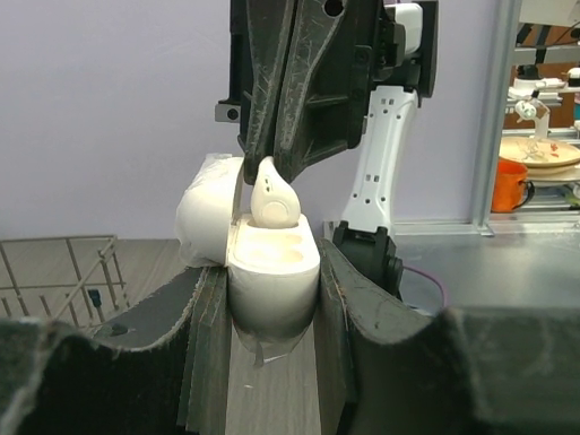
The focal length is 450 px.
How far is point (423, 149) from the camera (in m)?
0.803
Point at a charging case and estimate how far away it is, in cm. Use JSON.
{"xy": [273, 263], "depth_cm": 10.9}
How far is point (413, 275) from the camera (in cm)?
69.4
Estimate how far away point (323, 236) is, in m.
0.840
